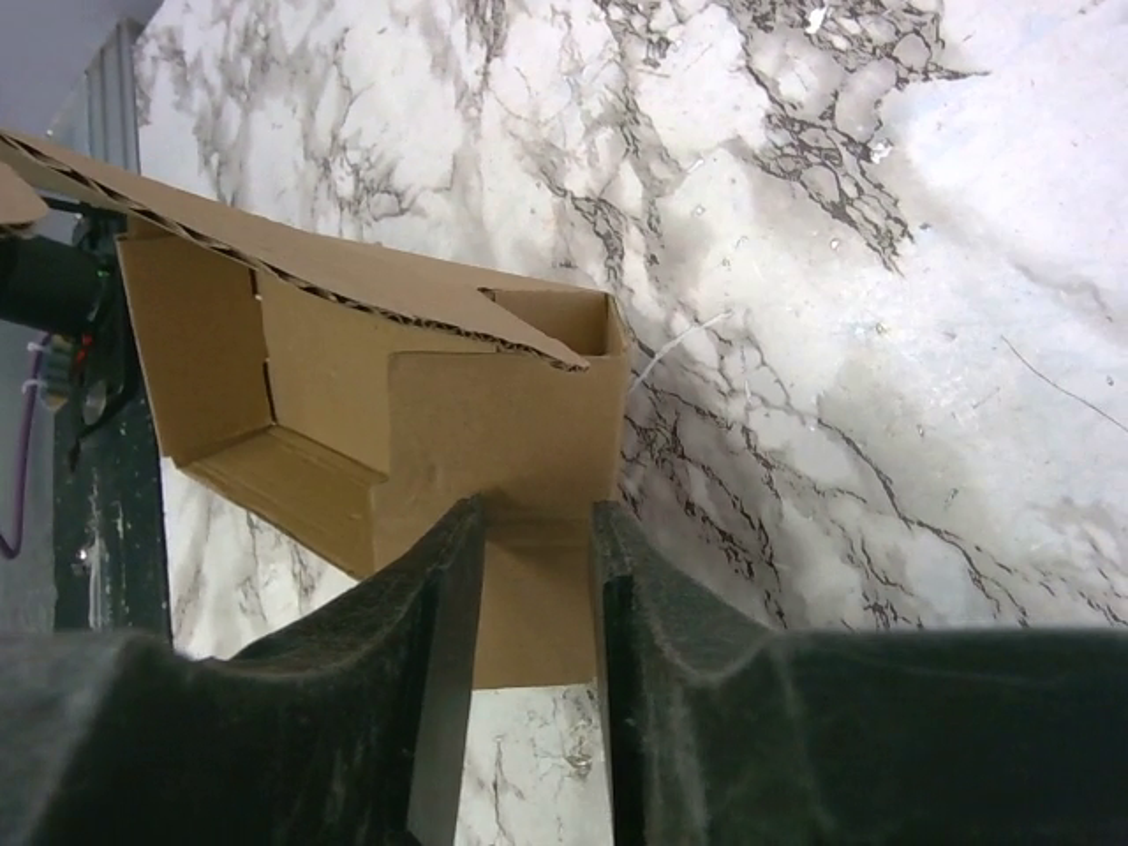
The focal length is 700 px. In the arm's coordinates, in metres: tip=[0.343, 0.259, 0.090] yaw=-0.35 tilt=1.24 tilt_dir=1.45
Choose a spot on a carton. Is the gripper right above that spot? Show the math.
Carton: at (420, 374)
Spot straight below the gripper: (554, 515)
Gap right in the picture: about -0.013 m
Gap up in the picture: about 0.026 m
Picture right, in the arm's axes = (cos(yaw), sin(yaw)) = (cos(-0.35), sin(-0.35)) = (0.939, -0.343)
Picture up, in the arm's axes = (-sin(yaw), cos(yaw)) = (0.343, 0.939)
Move = gap right * picture right + gap up * picture up = -0.013 * (0.939, -0.343) + 0.026 * (0.343, 0.939) = (-0.003, 0.029) m
Target = tip + move = (0.343, 0.259) + (-0.003, 0.029) = (0.340, 0.288) m
Distance to move = sqrt((-0.003)^2 + 0.029^2) = 0.029 m
Lined up (within 0.02 m)? 0.029 >= 0.02, so no
